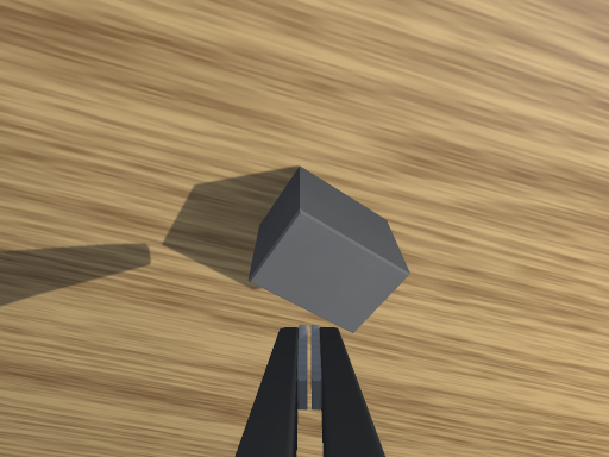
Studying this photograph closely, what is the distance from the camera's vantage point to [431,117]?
0.15 metres

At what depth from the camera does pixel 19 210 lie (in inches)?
6.70

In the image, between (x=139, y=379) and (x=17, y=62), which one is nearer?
(x=17, y=62)

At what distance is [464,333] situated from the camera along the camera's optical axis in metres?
0.21

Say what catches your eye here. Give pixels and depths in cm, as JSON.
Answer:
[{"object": "block", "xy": [326, 252], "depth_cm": 13.0}]

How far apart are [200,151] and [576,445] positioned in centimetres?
31.8

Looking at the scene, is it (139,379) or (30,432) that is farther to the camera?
(30,432)

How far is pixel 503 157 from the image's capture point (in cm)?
16.0

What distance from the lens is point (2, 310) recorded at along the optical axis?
7.80 inches

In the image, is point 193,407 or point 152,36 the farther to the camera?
point 193,407

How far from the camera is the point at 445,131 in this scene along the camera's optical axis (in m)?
0.15

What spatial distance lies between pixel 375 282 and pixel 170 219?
0.324 feet

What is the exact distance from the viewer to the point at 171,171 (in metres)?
0.16

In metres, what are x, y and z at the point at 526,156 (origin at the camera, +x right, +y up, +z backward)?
(0.096, 0.031, -0.160)

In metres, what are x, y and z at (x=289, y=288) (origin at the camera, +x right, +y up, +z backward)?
(-0.005, -0.022, -0.137)

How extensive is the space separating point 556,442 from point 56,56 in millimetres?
364

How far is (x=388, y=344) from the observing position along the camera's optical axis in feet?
0.70

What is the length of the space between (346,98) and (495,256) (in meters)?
0.11
